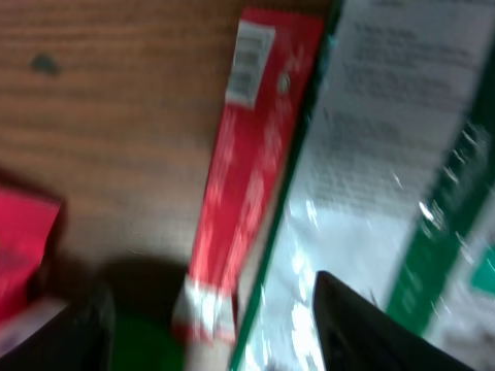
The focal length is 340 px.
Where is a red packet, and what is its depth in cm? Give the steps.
Position in the image: (277, 35)
Edges: (210, 169), (274, 183)
Span in the image = sqrt((274 - 210)**2 + (183 - 169)**2) = 66 px
Physical span ~ 2.8 cm
Depth = focal length * physical span / span in the image = 340 * 2.8 / 66 = 14.4 cm
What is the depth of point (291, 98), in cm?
13.8
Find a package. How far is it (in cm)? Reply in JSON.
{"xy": [369, 210], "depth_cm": 13.5}
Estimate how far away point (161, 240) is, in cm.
16.7
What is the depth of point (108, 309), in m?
0.10
